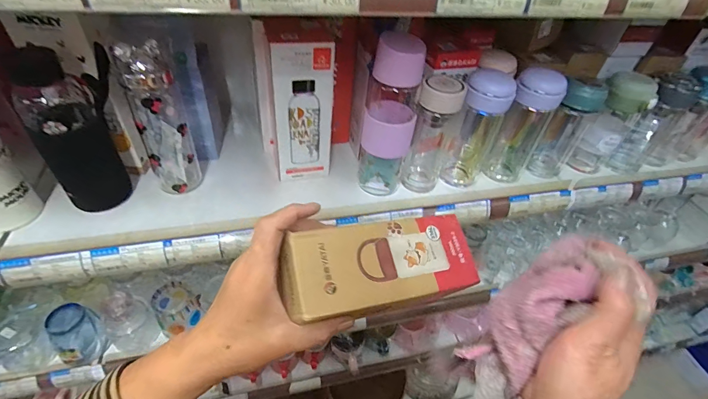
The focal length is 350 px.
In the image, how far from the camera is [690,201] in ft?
2.733

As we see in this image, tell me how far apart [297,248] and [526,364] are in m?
0.193

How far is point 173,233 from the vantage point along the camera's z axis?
43.7 cm

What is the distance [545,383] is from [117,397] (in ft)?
1.034

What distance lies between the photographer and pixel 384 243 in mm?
312

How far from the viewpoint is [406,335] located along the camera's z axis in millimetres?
931

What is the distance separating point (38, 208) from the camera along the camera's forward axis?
46.2cm

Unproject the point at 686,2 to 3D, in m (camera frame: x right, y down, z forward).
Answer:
(0.346, -0.205, 0.365)

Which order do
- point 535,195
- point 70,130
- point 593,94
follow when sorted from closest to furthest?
point 70,130 → point 593,94 → point 535,195

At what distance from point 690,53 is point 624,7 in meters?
0.366

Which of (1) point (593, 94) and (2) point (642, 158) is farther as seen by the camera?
(2) point (642, 158)

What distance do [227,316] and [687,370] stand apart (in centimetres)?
193.2

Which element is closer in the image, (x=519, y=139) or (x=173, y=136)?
(x=173, y=136)

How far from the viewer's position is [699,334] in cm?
141.6

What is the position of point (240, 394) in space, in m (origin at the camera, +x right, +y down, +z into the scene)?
(-0.279, 0.479, 0.863)

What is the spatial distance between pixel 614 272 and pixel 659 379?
1702 millimetres

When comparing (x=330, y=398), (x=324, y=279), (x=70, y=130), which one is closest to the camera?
(x=324, y=279)

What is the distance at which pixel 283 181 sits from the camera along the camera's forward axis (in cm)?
53.8

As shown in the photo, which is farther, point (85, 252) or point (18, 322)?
point (18, 322)

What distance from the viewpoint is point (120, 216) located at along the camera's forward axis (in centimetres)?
46.9

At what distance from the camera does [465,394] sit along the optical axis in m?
1.156

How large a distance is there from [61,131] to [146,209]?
0.138 m

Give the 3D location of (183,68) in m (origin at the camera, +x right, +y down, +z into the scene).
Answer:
(-0.220, -0.169, 0.454)
